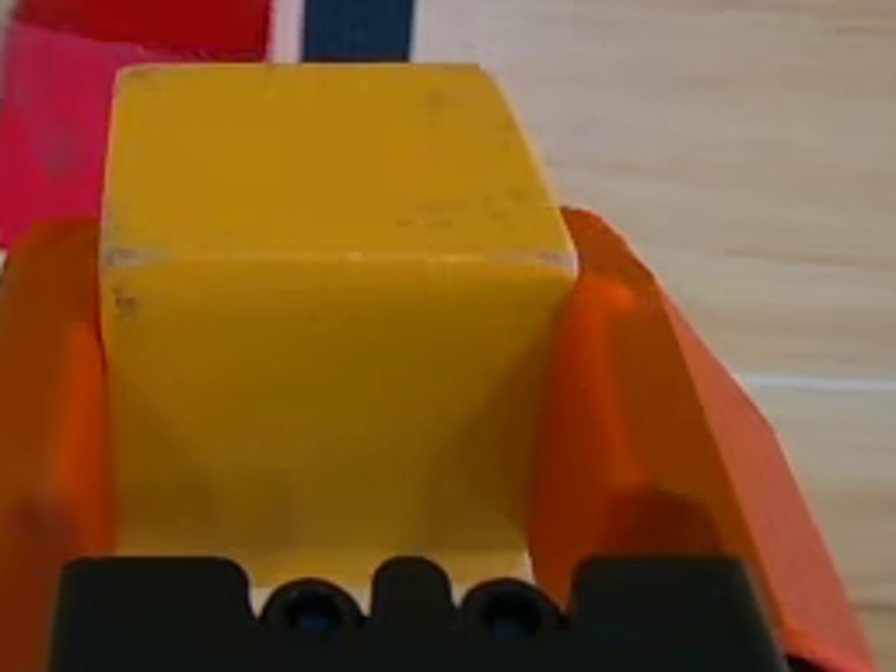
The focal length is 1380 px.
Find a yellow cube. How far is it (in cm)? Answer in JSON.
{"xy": [337, 257], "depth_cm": 12.0}
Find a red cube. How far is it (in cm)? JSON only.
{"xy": [103, 12], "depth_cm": 21.7}
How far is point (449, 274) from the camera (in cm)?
12.1
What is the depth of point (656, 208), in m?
0.258
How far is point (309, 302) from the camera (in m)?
0.122
